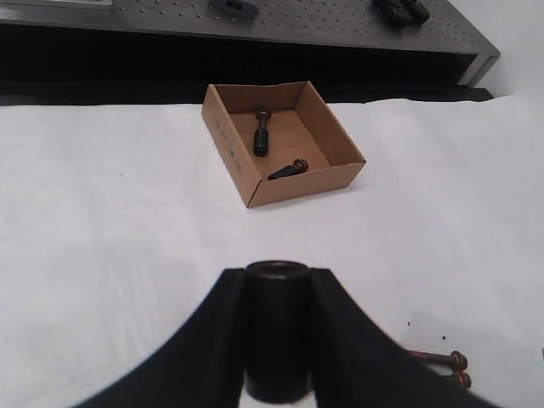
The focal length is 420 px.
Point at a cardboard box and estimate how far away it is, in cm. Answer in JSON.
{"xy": [227, 139], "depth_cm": 47.4}
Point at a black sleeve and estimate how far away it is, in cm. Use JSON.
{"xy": [277, 341], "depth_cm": 10.6}
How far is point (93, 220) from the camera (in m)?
0.392
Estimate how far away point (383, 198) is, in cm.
54.2
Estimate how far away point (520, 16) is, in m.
0.801
